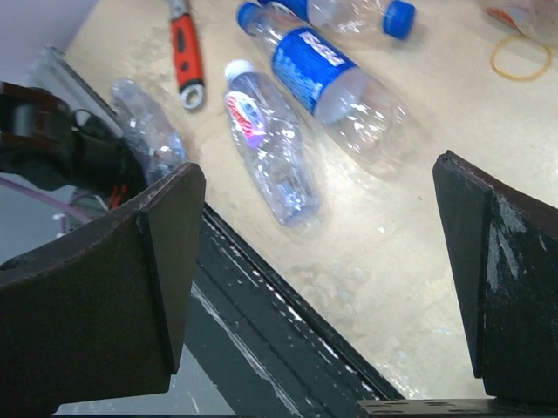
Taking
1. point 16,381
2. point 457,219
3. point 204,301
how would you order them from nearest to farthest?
point 16,381 < point 457,219 < point 204,301

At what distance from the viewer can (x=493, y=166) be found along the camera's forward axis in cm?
33.1

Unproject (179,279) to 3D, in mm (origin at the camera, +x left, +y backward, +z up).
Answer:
(31, -122, -22)

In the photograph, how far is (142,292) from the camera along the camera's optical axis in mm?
101

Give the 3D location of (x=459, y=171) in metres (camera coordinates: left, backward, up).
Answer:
(-0.053, -0.107, 0.011)

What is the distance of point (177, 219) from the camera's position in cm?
12.2

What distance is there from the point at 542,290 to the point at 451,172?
0.050 metres

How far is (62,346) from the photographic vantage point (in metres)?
0.074

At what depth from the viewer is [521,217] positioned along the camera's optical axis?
7.6 centimetres

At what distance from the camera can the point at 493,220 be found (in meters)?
0.088

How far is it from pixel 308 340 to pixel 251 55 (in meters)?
0.372

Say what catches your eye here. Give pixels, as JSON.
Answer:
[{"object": "clear bottle", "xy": [269, 144]}, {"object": "rubber band", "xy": [520, 57]}, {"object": "Pepsi bottle", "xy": [327, 75]}]

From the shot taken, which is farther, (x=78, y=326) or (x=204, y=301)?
(x=204, y=301)

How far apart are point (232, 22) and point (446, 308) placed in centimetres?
47.6

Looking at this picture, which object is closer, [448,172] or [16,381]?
[16,381]

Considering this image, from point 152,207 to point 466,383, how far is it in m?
0.288

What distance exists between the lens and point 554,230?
0.069 metres

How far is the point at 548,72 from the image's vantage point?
1.107 feet
